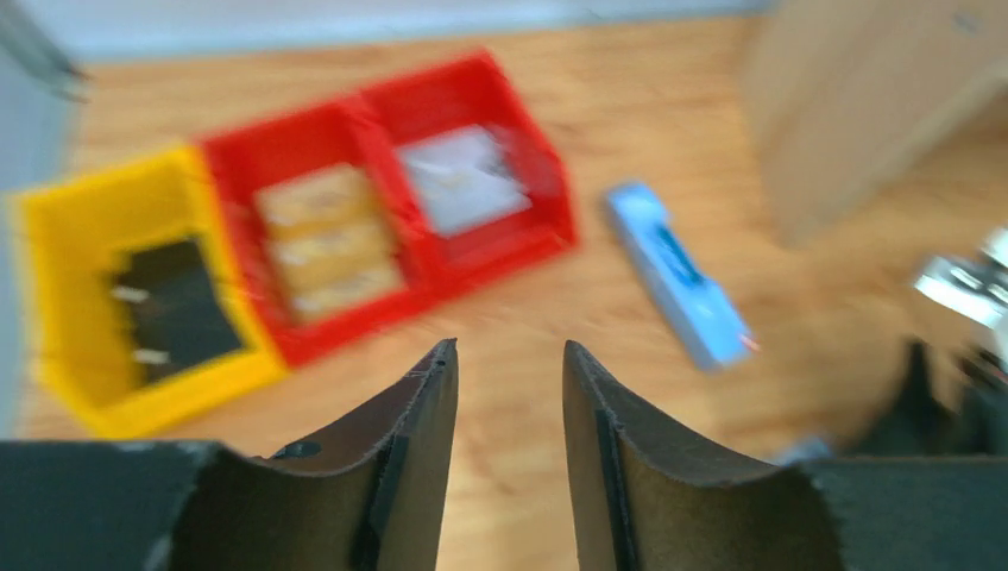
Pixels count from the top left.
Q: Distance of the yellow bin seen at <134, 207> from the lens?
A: It's roughly 38.1 cm from the lens.
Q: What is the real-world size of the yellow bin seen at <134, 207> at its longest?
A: About 18.1 cm.
